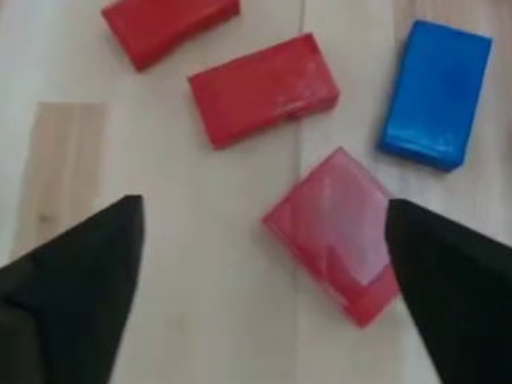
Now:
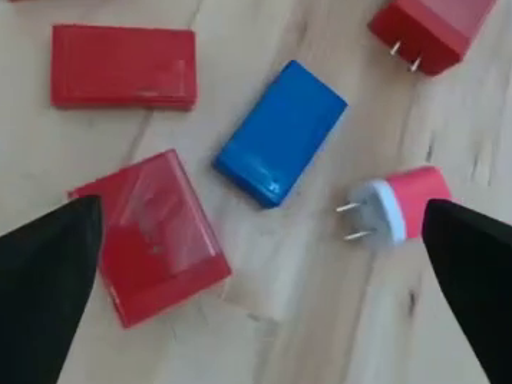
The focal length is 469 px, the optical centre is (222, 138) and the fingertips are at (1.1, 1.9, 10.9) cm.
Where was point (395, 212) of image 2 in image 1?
out of view
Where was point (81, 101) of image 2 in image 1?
[237, 134]
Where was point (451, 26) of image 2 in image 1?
out of view
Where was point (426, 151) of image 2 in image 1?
out of view
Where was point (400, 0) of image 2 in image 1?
out of view
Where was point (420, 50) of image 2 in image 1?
out of view
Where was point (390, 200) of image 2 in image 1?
out of view
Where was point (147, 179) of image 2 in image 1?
[328, 183]
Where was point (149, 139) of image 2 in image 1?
[307, 146]
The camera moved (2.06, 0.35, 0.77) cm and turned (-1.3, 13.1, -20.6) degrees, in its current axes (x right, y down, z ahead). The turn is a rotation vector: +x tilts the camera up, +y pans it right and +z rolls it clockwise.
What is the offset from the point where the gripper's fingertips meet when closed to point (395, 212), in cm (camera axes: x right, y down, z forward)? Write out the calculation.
Same point in image 1: out of view, so can't triangulate
Depth by eye ≈ 19.7 cm
Right of the camera = (x - centre x) · depth / focal length = (395 - 222) · 19.7 / 469 = 7.3 cm
Down from the camera = (y - centre y) · depth / focal length = (212 - 138) · 19.7 / 469 = 3.1 cm
From the fingertips = (right, down, depth) - fingertips = (7.3, 3.1, 19.7) - (1.1, 1.9, 10.9) = (6.2, 1.2, 8.8) cm
Between the fingers? no
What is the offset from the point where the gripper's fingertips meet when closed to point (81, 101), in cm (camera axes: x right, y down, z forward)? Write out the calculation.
Same point in image 1: (237, 134)
Lens distortion: small
With the camera's turn undone = (237, 134) rotated by (1.3, -13.1, 20.6) degrees = (133, 110)
Parallax in x = 133 - 81 = 52 px
Pixels from centre = 133 - 222 = -89 px
Depth = (focal length · move right - pixels from centre · move ahead) / parallax = (469 · 2.06 - (-89) · 0.77) / 52 = (966.14 - (-68.53)) / 52 = 1034.67 / 52 = 19.9 cm
Right of the camera = (x - centre x) · depth / focal length = (81 - 222) · 19.9 / 469 = -6.0 cm
Down from the camera = (y - centre y) · depth / focal length = (101 - 138) · 19.9 / 469 = -1.6 cm
From the fingertips = (right, down, depth) - fingertips = (-6.0, -1.6, 19.9) - (1.1, 1.9, 10.9) = (-7.1, -3.5, 9.0) cm
Between the fingers? no
